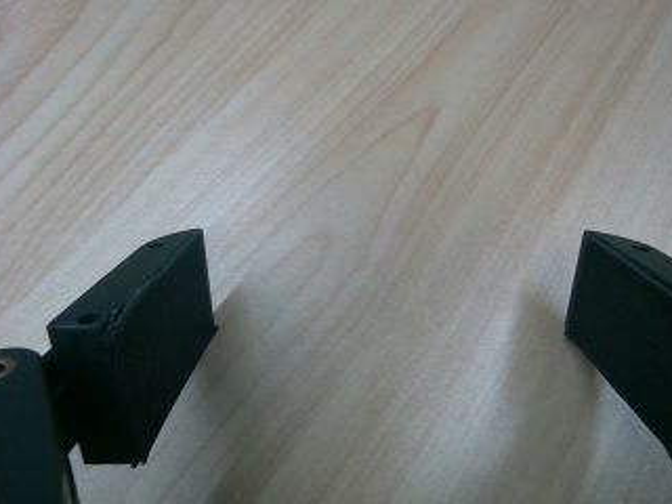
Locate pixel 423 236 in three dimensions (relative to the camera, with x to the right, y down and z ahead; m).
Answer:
(0.021, -0.004, 0.111)

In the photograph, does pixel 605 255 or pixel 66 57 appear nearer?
pixel 605 255

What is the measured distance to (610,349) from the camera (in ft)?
0.264

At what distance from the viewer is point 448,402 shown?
9.4cm

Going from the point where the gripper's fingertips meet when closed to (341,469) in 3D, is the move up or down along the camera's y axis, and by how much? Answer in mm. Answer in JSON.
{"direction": "down", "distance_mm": 35}

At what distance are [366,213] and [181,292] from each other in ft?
0.170

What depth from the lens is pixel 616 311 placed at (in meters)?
0.078

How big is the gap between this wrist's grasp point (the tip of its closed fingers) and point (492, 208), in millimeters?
32

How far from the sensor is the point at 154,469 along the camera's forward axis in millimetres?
91

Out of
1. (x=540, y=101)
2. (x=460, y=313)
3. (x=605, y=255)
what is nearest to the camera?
(x=605, y=255)

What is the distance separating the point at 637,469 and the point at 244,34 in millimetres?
152

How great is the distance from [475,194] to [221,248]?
6.5 centimetres

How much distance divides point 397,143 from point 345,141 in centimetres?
1.4

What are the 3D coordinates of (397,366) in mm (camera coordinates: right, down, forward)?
(13, 25, 98)

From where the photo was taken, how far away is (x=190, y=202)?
0.118m

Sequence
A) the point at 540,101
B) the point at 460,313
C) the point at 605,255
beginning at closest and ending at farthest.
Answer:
1. the point at 605,255
2. the point at 460,313
3. the point at 540,101

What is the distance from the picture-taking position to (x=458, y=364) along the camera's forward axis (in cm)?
9.7

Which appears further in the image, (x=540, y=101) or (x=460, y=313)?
(x=540, y=101)

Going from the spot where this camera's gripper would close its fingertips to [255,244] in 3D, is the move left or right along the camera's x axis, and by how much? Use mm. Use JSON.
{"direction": "left", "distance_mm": 33}

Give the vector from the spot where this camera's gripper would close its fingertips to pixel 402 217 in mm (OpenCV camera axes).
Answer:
(3, -16, 0)

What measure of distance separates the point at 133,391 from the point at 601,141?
126 mm

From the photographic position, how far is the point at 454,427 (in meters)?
0.092

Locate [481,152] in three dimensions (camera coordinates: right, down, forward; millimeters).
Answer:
(39, -27, 121)

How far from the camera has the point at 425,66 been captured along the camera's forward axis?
5.32 inches

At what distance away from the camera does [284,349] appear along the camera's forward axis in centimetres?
10.0

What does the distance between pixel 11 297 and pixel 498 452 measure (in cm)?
11.3

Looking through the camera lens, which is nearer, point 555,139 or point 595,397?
point 595,397
